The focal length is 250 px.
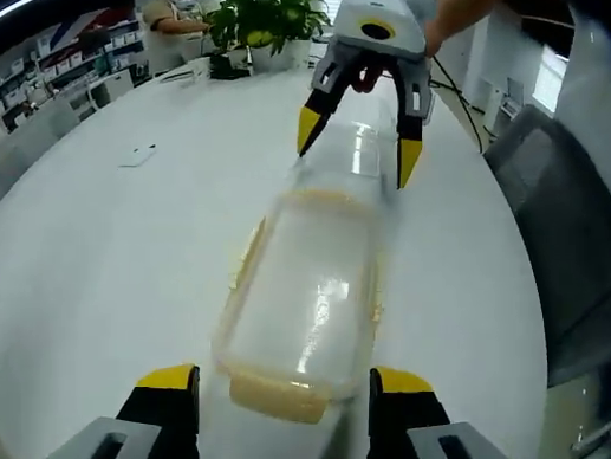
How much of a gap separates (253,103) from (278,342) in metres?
0.464

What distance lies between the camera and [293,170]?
0.972 ft

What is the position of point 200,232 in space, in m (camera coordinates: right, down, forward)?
(-0.101, 0.002, 0.226)

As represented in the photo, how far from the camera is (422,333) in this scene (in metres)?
0.169

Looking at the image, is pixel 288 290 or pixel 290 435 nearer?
pixel 290 435

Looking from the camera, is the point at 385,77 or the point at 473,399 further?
the point at 385,77

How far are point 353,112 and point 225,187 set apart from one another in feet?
1.020

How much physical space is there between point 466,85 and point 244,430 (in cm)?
614.4

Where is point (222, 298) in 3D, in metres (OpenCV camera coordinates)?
(-0.064, 0.053, 0.182)

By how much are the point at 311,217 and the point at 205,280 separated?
0.380 feet

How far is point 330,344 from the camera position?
0.162 m

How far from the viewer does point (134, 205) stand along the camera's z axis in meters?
0.252

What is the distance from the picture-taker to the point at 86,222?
0.764ft

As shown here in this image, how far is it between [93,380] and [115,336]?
4.6 cm

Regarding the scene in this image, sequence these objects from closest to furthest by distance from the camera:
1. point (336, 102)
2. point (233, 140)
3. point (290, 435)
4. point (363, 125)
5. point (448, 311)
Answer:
point (290, 435)
point (448, 311)
point (336, 102)
point (233, 140)
point (363, 125)

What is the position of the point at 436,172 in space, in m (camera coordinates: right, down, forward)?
(0.192, -0.087, 0.323)

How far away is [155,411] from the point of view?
0.053 m

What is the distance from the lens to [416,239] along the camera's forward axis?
23.3 centimetres

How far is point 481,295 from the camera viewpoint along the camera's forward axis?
0.192 meters

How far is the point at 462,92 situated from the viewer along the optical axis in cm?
407.3

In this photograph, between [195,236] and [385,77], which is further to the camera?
[385,77]

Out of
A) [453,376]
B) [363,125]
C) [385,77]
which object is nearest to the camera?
[453,376]

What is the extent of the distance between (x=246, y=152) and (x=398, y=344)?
29.1 cm
